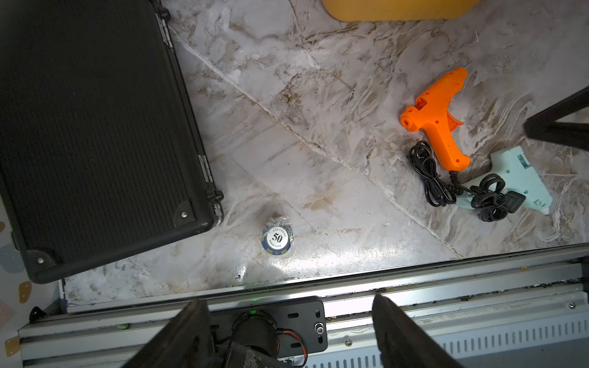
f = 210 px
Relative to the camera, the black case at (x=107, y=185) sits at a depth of 220 mm.
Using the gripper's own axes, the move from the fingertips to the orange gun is 185 mm right, 46 mm up and 228 mm forward.
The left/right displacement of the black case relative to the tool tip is 196 mm left.
